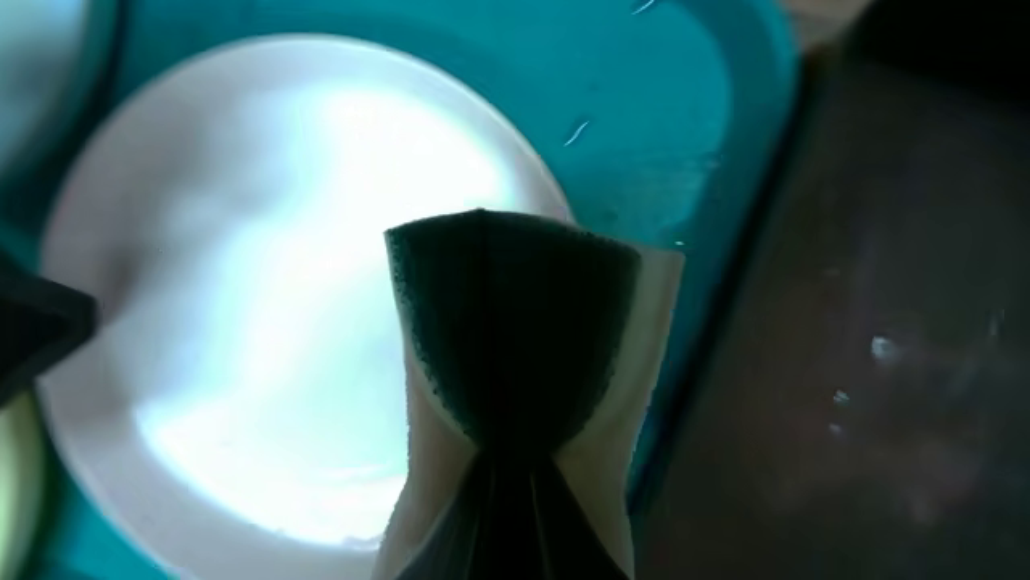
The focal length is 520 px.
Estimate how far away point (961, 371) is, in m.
0.166
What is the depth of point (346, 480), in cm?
18.7
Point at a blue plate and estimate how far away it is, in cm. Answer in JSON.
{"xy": [641, 87], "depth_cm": 17.0}
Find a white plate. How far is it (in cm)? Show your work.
Position in the image: (306, 139)
Opposite edges: (129, 536), (398, 54)
Size in the image = √((398 − 129)² + (536 − 54)²) = 552 px
Real size ≈ 19.7 cm
Distance = focal length × real size / size in the image = 520 × 19.7 / 552 = 18.6 cm
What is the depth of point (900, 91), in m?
0.162
